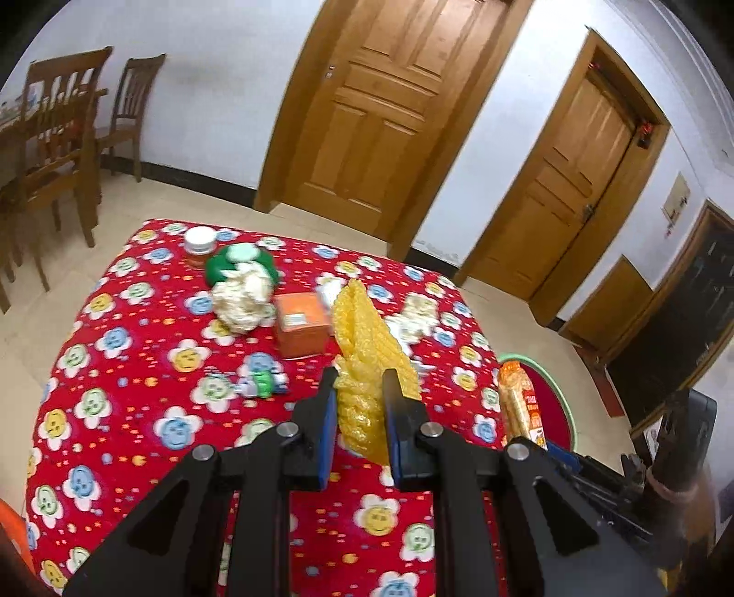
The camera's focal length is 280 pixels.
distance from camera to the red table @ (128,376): 0.18 m.
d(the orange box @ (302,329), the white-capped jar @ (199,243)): 0.17 m.
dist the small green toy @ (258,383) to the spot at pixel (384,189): 1.63 m.
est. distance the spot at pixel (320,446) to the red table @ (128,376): 0.23 m.
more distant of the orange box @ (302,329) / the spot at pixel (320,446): The orange box @ (302,329).
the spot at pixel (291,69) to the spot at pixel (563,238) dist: 2.13 m.
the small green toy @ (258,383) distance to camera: 0.22 m.
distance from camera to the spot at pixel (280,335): 0.26 m.
